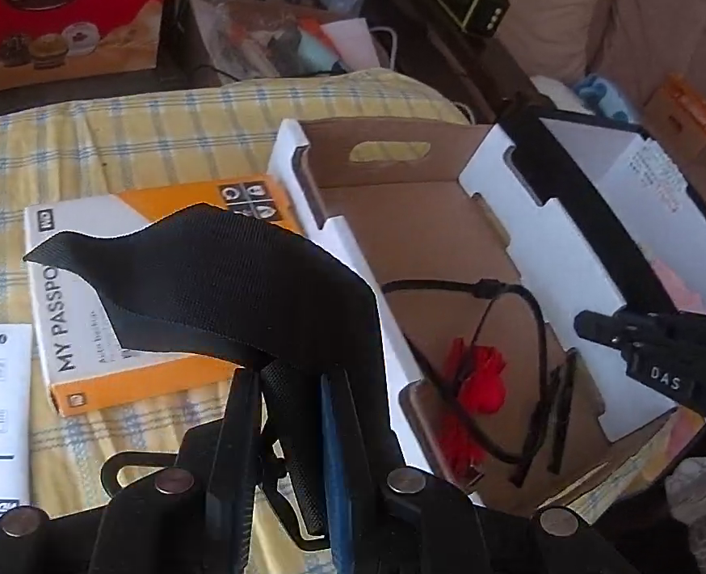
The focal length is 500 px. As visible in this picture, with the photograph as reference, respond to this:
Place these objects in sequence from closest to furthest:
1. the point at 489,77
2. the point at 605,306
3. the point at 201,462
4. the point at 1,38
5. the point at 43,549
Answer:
the point at 43,549 → the point at 201,462 → the point at 605,306 → the point at 1,38 → the point at 489,77

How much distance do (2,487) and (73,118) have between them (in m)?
0.258

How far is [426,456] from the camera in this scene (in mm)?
209

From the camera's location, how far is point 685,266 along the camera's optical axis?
0.585 m

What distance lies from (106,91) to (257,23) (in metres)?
0.279

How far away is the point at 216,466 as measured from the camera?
0.079 metres

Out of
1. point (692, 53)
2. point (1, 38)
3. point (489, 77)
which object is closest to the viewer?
point (1, 38)

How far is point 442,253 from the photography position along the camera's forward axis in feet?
1.158

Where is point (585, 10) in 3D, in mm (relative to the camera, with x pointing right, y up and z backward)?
(611, 676, -1025)

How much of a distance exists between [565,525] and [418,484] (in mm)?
27

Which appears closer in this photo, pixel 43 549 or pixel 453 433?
pixel 43 549

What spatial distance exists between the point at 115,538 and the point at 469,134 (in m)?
0.366

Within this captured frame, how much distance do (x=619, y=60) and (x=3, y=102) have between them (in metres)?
1.535

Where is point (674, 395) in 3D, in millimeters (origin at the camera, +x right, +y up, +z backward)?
(171, -58, -220)

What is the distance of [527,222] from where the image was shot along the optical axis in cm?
35.6

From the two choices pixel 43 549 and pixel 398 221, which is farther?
pixel 398 221

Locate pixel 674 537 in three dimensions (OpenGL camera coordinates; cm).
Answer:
(62.4, -47.4, -71.8)

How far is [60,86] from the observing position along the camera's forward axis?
1.850 feet

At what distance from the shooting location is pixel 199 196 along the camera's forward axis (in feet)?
0.837

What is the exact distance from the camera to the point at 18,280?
0.230 metres

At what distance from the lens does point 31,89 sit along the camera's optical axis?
54.2 cm

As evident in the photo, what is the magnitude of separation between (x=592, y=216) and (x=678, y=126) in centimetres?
123.7

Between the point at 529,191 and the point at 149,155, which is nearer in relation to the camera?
the point at 149,155
